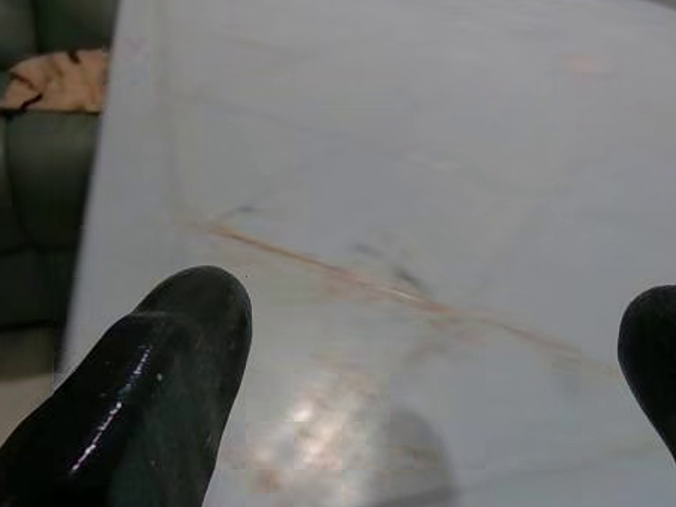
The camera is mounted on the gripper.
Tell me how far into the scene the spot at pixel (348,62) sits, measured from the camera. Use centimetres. ~44.8 centimetres
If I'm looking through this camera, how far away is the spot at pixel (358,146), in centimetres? ~32.4 centimetres
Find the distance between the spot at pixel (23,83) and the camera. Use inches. ~40.5 inches
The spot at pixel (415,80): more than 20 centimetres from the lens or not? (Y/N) Y
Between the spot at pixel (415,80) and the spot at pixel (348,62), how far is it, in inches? ~2.1 inches
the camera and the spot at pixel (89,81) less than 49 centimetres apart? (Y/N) N
